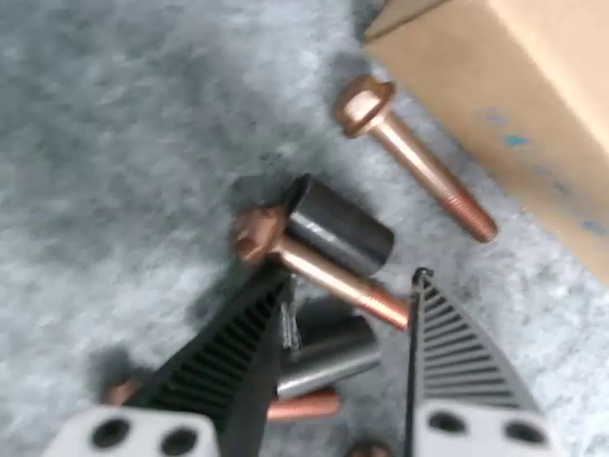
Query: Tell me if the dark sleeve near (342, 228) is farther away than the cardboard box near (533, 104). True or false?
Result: true
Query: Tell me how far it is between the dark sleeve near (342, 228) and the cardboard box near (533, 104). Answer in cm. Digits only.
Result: 5.7
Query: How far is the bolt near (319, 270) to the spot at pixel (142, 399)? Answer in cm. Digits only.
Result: 6.1
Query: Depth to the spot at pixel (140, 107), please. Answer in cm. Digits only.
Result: 11.5
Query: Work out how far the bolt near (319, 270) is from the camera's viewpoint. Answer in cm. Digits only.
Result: 12.9
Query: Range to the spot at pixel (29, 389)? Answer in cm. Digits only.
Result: 11.9
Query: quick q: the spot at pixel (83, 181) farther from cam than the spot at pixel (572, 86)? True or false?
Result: true
